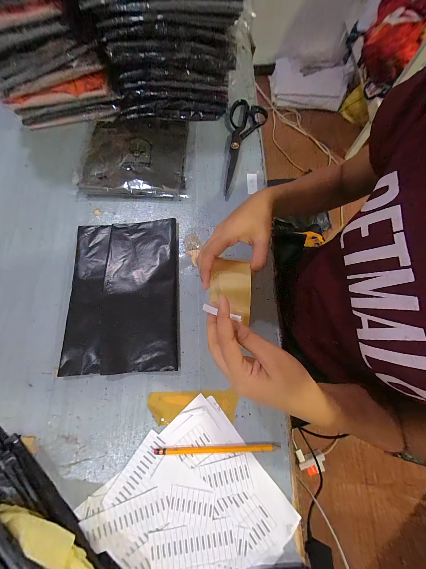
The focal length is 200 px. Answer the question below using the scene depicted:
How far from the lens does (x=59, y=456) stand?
1.035ft

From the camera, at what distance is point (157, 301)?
1.186 feet

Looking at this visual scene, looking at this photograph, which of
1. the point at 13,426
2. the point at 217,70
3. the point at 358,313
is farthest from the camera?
the point at 217,70

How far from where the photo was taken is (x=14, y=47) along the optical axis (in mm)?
364

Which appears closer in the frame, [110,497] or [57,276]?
[110,497]

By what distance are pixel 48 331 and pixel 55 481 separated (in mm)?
227

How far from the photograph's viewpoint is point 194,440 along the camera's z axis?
12.32 inches

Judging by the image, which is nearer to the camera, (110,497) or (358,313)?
(358,313)

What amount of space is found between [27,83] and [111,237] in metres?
0.360

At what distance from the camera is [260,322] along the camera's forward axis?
350mm

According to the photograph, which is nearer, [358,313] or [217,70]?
[358,313]

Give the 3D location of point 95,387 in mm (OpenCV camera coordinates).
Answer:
(-194, 171, 339)

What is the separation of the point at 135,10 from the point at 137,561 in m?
0.825

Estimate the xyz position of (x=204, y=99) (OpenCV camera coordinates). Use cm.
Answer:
(-2.0, -40.8, 45.4)

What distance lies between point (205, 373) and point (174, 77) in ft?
1.895

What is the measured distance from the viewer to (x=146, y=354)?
1.113 ft

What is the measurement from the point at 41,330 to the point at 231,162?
1.618 feet

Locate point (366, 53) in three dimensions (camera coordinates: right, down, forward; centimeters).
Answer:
(64.1, -96.2, 85.6)

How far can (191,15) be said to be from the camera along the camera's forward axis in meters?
0.332

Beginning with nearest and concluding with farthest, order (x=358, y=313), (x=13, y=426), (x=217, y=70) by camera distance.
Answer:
(x=358, y=313)
(x=13, y=426)
(x=217, y=70)

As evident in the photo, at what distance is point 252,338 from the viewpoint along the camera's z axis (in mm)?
195

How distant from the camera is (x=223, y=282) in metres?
0.257

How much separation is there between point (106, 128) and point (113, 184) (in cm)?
15.4
